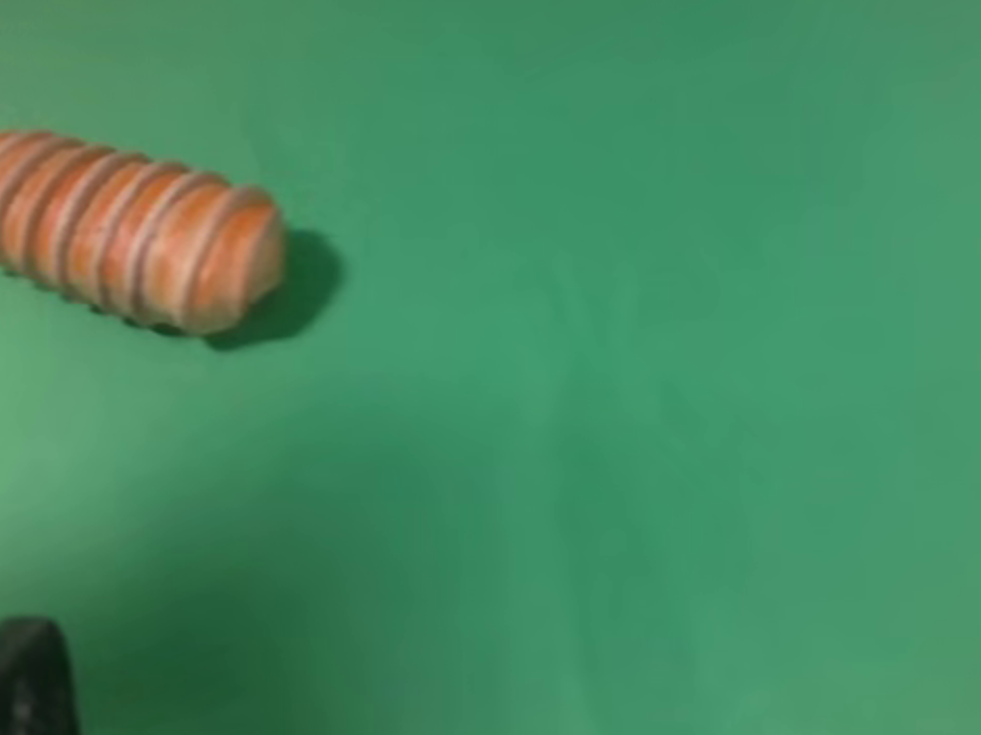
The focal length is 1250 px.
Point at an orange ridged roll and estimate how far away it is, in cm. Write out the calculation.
Position in the image: (109, 232)
Opposite edges: (92, 307), (129, 153)
Size in pixels = √((129 − 92)² + (307 − 153)²) = 158 px
Real size ≈ 6.0 cm
Distance from the camera = focal length × real size ÷ size in pixels = 1250 × 6.0 ÷ 158 = 47.5 cm
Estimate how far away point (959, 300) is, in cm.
43.6
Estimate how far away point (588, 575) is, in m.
0.384
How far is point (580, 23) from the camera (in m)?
0.561
